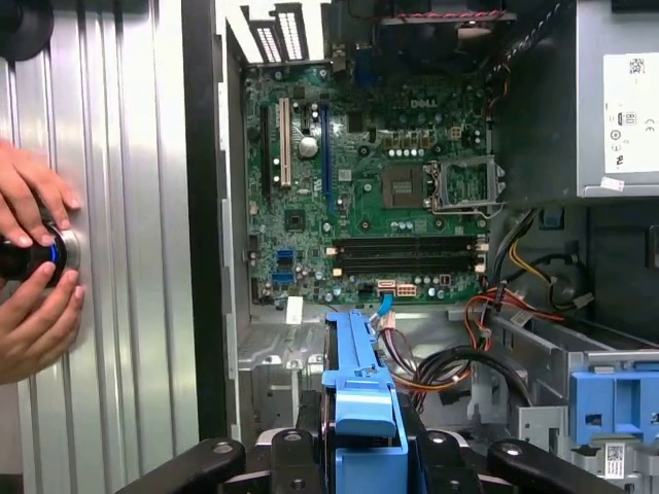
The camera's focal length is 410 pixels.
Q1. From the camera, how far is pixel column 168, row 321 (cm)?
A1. About 44.3 centimeters from the camera.

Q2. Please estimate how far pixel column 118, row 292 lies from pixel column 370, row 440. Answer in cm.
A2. I'd say 40.5 centimeters.

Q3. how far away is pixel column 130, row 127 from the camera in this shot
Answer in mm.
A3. I'd say 432 millimeters.

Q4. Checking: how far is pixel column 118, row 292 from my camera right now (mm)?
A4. Maybe 442 millimeters.

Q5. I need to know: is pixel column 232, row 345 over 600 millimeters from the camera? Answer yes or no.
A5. No.

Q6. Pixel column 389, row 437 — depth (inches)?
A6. It's 4.6 inches away.

